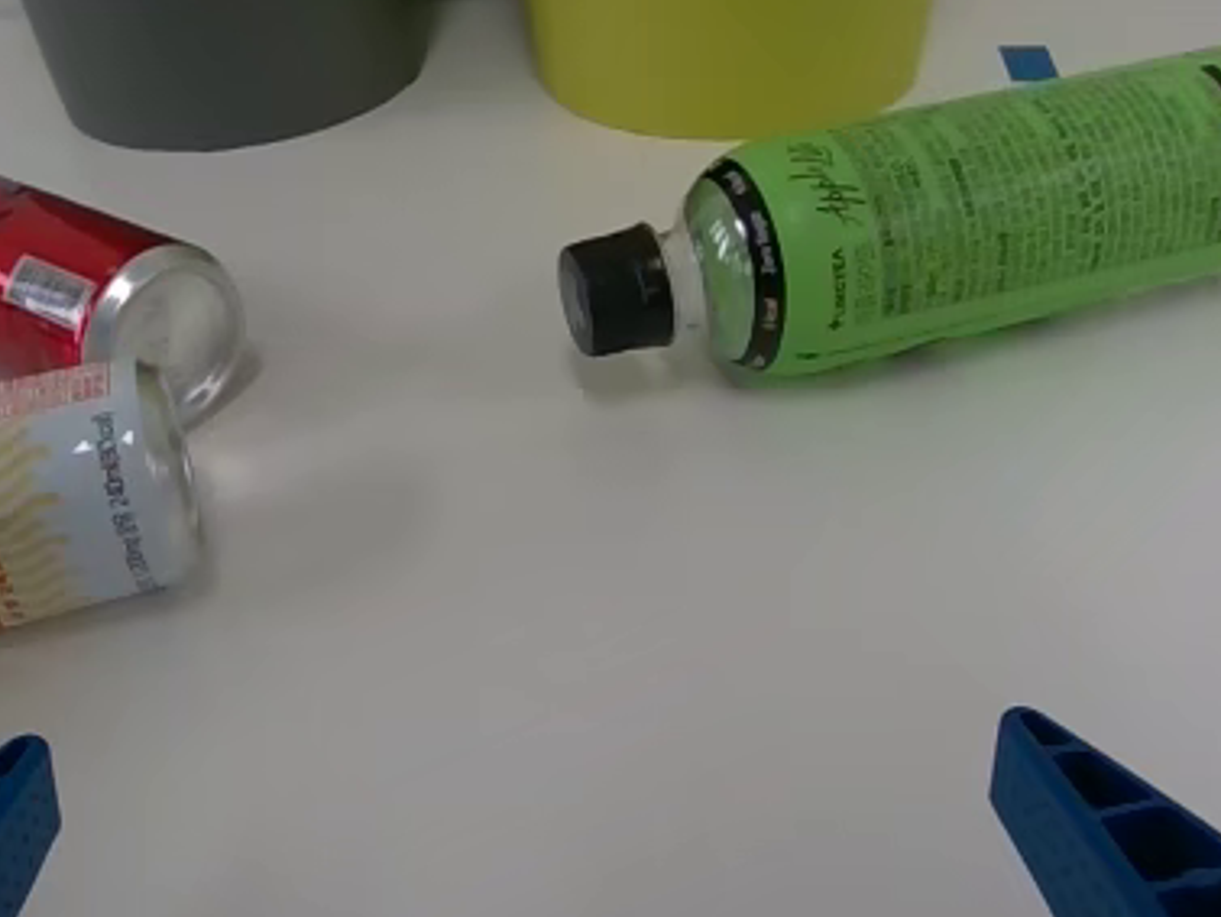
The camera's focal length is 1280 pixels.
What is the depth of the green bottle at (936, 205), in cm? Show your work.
Real size: about 6.3 cm
Edge pixels: (914, 107), (967, 341)
Size in the image = sqrt((967 - 914)^2 + (341 - 107)^2) = 240 px
Distance from the camera = focal length * real size / size in the image = 1280 * 6.3 / 240 = 33.6 cm
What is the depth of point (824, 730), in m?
0.25
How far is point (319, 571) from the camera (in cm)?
30.0
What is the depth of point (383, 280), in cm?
40.8
